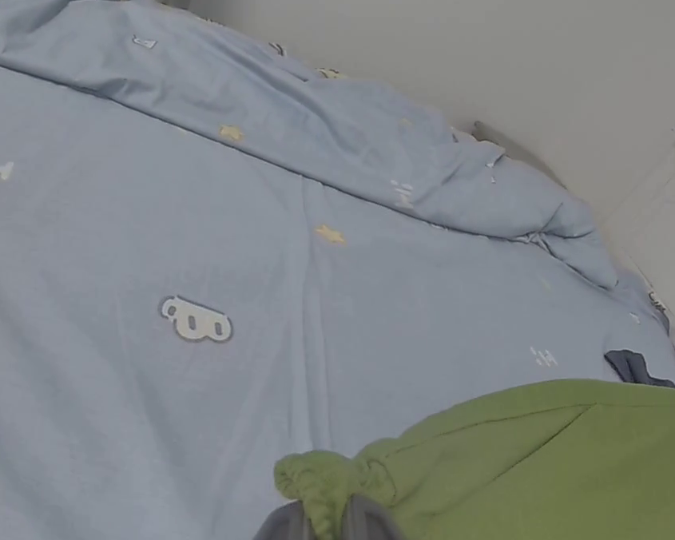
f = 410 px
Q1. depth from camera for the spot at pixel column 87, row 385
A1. 204 mm

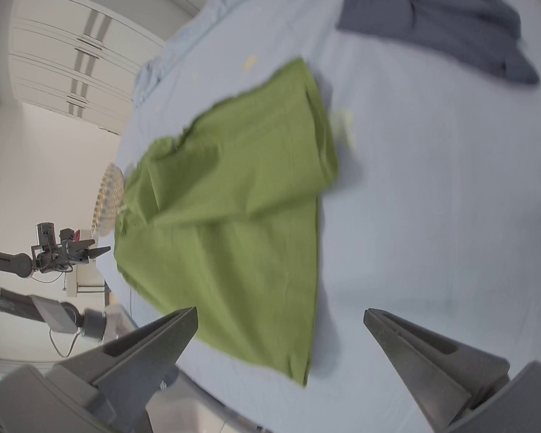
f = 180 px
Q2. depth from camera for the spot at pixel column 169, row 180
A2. 217 mm

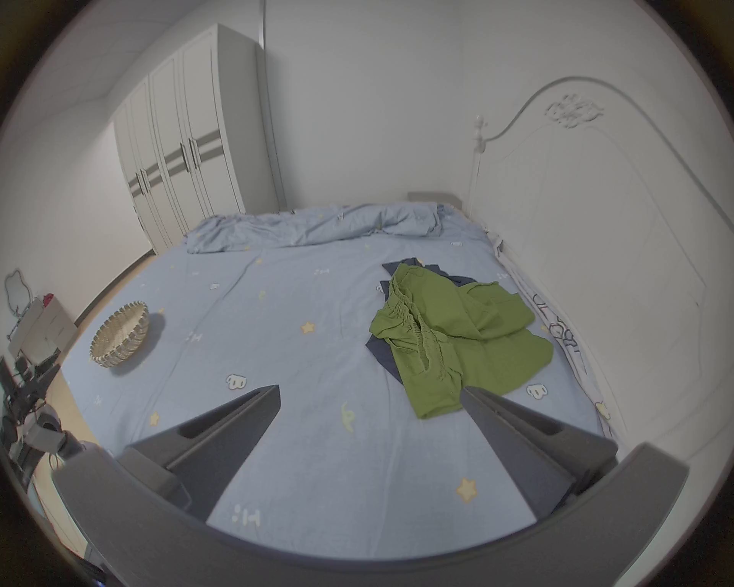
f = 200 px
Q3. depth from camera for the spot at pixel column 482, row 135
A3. 758 mm

